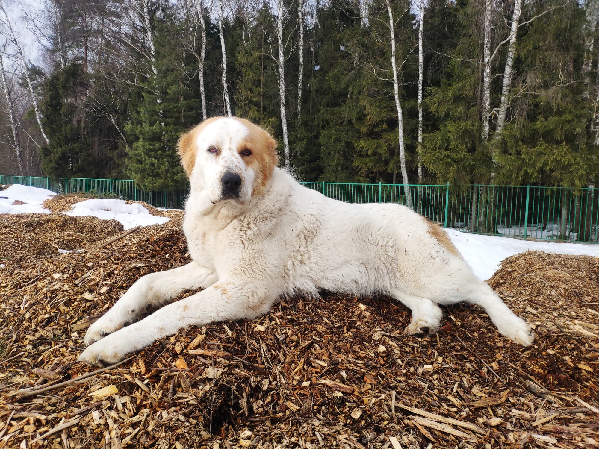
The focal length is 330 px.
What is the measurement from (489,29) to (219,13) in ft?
42.4

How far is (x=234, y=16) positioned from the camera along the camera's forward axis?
740 inches

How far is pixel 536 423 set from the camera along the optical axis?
170 cm

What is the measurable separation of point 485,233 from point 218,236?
1199 centimetres

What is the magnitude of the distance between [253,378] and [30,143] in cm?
4224

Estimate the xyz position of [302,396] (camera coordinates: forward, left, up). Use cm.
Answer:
(182, -2, -96)

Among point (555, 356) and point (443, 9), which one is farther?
point (443, 9)

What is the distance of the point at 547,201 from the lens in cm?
1238

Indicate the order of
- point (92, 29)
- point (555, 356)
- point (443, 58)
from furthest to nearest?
point (92, 29) > point (443, 58) > point (555, 356)

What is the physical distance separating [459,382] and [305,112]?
18432 mm

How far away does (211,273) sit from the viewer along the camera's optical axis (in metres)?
2.68

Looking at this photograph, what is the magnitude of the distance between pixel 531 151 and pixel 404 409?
12.3 m

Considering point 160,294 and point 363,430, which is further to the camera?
point 160,294

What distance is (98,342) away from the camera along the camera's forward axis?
194 cm

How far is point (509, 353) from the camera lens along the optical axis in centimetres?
233

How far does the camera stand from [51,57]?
2312 centimetres

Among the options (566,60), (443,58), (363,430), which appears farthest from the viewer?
(443,58)

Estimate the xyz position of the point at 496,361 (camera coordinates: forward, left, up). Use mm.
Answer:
(2229, -1337, -934)

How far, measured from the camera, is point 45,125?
22.2m

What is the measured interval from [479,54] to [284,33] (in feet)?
35.1

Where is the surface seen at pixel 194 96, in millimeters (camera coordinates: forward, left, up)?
(19125, 6145, 7474)

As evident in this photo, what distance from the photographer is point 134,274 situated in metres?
2.89

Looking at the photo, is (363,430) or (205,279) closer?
(363,430)
